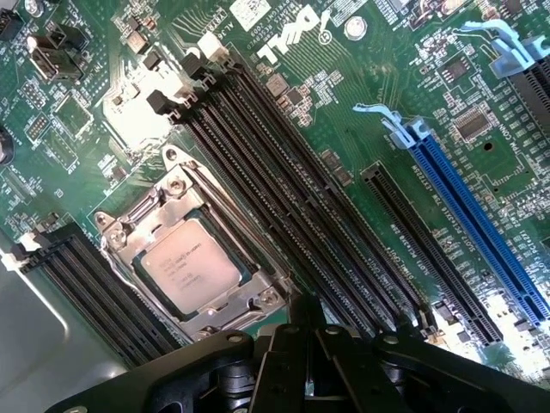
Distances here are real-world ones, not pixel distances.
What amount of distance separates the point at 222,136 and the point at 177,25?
49 millimetres

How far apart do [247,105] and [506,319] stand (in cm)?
14.4

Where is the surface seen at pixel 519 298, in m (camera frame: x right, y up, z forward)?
(0.095, -0.034, 0.130)

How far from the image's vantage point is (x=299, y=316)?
129mm

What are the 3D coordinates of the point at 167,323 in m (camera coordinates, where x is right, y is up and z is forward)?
(-0.059, -0.063, 0.186)

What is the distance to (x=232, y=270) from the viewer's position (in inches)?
6.24

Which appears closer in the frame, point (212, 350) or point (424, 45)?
point (212, 350)

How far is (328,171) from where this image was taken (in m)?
0.141

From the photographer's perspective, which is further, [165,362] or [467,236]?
[467,236]

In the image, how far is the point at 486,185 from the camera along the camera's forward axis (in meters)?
0.130

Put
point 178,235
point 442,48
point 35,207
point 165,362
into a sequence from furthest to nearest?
point 35,207 → point 178,235 → point 442,48 → point 165,362

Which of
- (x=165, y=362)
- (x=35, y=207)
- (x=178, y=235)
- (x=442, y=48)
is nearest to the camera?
(x=165, y=362)

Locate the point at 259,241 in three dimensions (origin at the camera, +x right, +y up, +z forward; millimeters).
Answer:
(-7, -14, 155)

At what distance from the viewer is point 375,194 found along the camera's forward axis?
129 millimetres

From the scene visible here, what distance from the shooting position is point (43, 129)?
0.167m

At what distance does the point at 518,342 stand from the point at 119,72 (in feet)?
0.695

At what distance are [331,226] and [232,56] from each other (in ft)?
0.266

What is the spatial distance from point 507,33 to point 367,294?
0.109 m

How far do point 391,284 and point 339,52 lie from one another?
9.8cm

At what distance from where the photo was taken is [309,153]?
13.6 cm

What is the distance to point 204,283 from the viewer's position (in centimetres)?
16.3

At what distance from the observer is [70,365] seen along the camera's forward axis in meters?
0.185

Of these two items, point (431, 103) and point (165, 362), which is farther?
point (431, 103)
